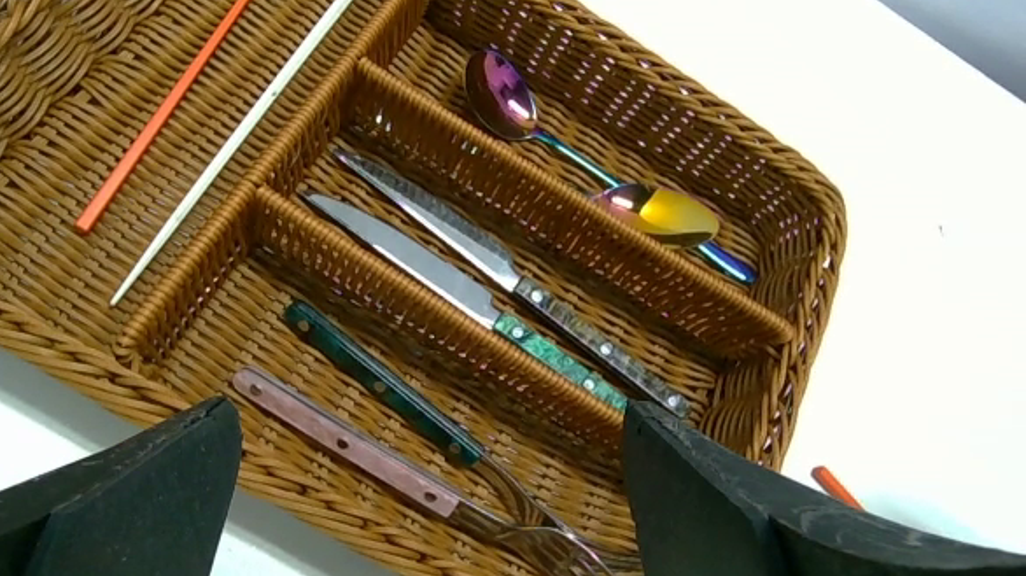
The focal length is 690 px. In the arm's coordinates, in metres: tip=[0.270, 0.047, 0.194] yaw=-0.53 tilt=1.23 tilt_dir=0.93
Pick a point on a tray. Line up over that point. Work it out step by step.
Tray: pixel (32, 98)
Where the gripper would land: (338, 482)
Gap right in the picture ≈ -0.145 m
Gap up in the picture ≈ 0.168 m
Picture right, in the arm's axes = (cos(yaw), sin(yaw)) = (cos(-0.53), sin(-0.53)) = (0.863, -0.506)
Picture up, in the arm's axes = (-sin(yaw), cos(yaw)) = (0.506, 0.863)
Move = gap right × picture right + gap up × picture up = -0.145 × (0.863, -0.506) + 0.168 × (0.506, 0.863) = (-0.040, 0.218) m
Target = tip + move = (0.270, 0.047) + (-0.040, 0.218) = (0.230, 0.265) m
Length of the move = √((-0.040)² + 0.218²) = 0.222 m
Lined up already (within 0.02 m)? 0.222 ≥ 0.02, so no
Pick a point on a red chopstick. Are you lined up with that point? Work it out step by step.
Red chopstick: pixel (118, 177)
Where the gripper would land: (338, 482)
Gap right in the picture ≈ -0.106 m
Gap up in the picture ≈ 0.142 m
Picture right, in the arm's axes = (cos(yaw), sin(yaw)) = (cos(-0.53), sin(-0.53)) = (0.863, -0.506)
Picture up, in the arm's axes = (-sin(yaw), cos(yaw)) = (0.506, 0.863)
Move = gap right × picture right + gap up × picture up = -0.106 × (0.863, -0.506) + 0.142 × (0.506, 0.863) = (-0.020, 0.176) m
Target = tip + move = (0.270, 0.047) + (-0.020, 0.176) = (0.250, 0.223) m
Length of the move = √((-0.020)² + 0.176²) = 0.177 m
Lined up (within 0.02 m)? 0.177 ≥ 0.02, so no
